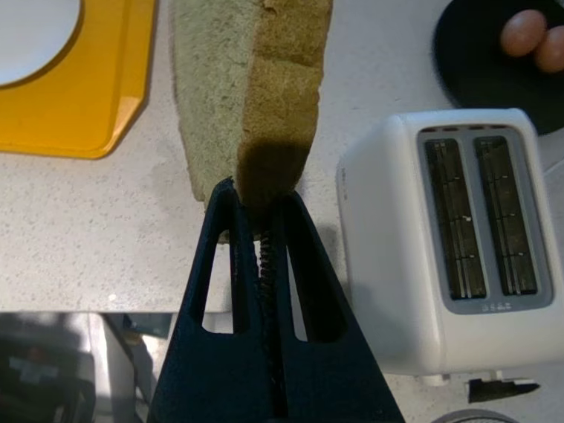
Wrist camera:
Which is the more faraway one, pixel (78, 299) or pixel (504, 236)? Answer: I'd go with pixel (78, 299).
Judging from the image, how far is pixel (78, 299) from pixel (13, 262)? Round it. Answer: Straight line: 8 centimetres.
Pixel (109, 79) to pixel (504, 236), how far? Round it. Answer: I'd say 42 centimetres.
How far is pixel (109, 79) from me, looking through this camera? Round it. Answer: That's 52 centimetres.
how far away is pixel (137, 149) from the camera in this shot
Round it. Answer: Around 51 centimetres.
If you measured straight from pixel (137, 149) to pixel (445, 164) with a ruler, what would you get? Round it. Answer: Roughly 31 centimetres.
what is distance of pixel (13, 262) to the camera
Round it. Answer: Roughly 46 centimetres from the viewpoint.
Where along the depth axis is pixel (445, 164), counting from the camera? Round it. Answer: About 40 centimetres.
